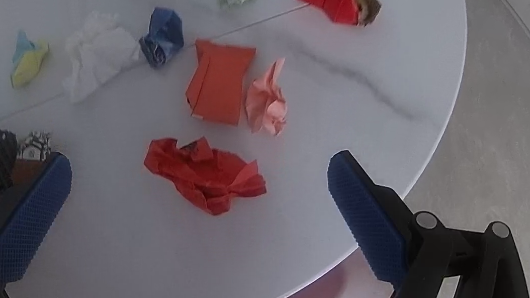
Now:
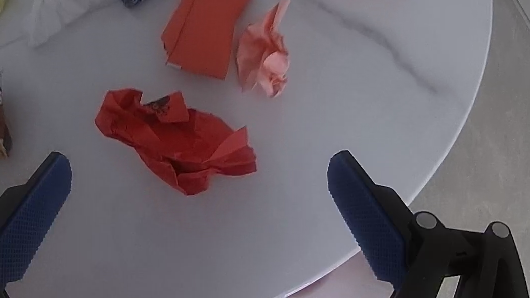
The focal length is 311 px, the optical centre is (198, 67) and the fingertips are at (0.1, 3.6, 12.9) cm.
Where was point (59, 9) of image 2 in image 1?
[95, 71]
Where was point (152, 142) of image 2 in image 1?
[190, 176]
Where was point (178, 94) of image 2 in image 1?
[203, 139]
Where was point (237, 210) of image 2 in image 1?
[253, 224]
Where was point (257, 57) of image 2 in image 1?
[262, 105]
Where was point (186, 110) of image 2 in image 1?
[211, 151]
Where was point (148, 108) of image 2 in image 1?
[183, 151]
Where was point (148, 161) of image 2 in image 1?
[183, 191]
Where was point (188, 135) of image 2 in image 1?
[213, 168]
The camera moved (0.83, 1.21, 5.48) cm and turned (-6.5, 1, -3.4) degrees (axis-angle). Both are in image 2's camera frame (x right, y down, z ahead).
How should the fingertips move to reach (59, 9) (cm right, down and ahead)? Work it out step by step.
In image 1: (95, 71)
Lens distortion: too large to triangulate
Depth ~ 22.6 cm
Right of the camera ~ -11.0 cm
Down from the camera ~ -4.6 cm
From the fingertips = (right, down, depth) - fingertips = (-11.0, -4.6, 22.6) - (0.1, 3.6, 12.9) = (-11.1, -8.2, 9.7) cm
Between the fingers? no
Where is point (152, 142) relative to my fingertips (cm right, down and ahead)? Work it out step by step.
In image 1: (190, 176)
Lens distortion: small
With the camera's turn undone = (190, 176) rotated by (6.5, -1, 3.4) degrees = (180, 137)
Parallax in x = 180 - 152 = 28 px
Pixels from centre = 180 - 198 = -18 px
Depth = (focal length * move right - pixels from centre * move ahead) / parallax = (311 * 0.83 - (-18) * 5.48) / 28 = (258.13 - (-98.64)) / 28 = 356.77 / 28 = 12.7 cm
Right of the camera ~ -2.0 cm
Down from the camera ~ 3.2 cm
From the fingertips = (right, down, depth) - fingertips = (-2.0, 3.2, 12.7) - (0.1, 3.6, 12.9) = (-2.1, -0.4, -0.2) cm
Between the fingers? maybe
